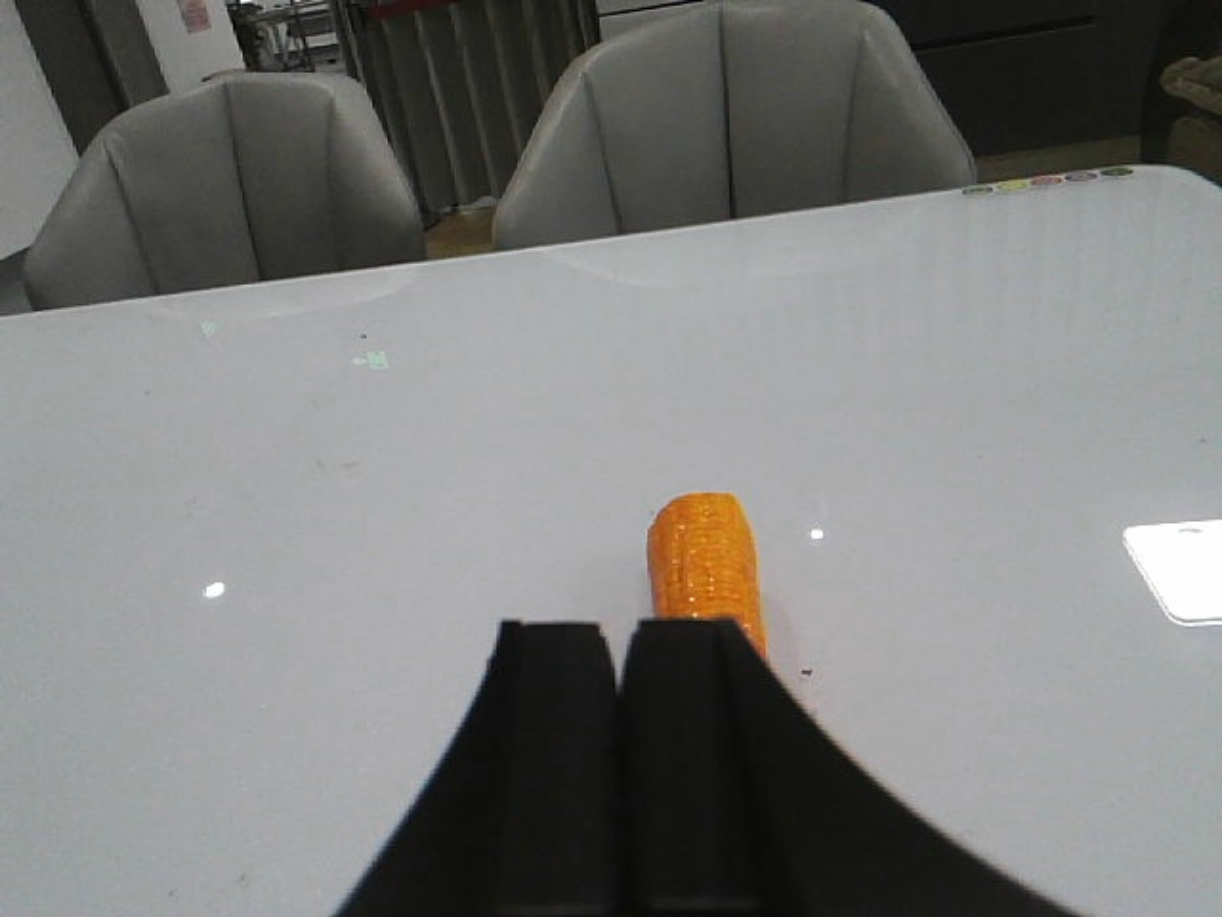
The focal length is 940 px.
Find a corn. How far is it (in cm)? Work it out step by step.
Pixel: (707, 562)
Opposite edges: (651, 584), (759, 571)
Size in the image = √((759 - 651)² + (584 - 571)²) = 109 px
True size ≈ 4.1 cm
Depth = focal length · true size / size in the image = 940 · 4.1 / 109 = 35.4 cm
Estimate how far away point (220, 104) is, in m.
1.165
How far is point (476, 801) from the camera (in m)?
0.083
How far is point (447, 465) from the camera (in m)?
0.537
